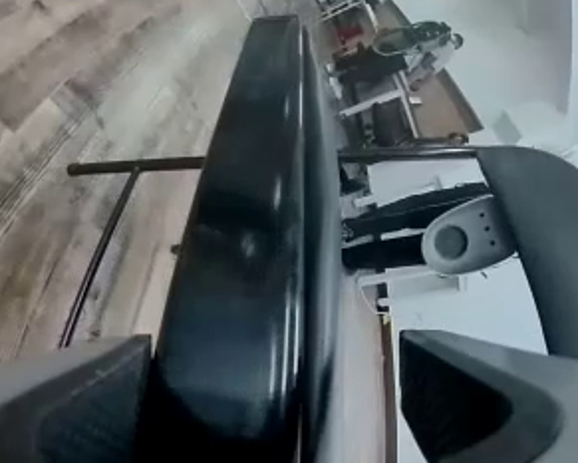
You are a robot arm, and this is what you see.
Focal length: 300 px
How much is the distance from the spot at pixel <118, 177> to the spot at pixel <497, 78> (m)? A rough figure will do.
About 4.4 m

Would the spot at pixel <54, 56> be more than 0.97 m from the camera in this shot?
Nope

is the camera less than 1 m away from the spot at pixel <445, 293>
Nope

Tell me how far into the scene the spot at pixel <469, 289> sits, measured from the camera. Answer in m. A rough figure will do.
About 2.3 m

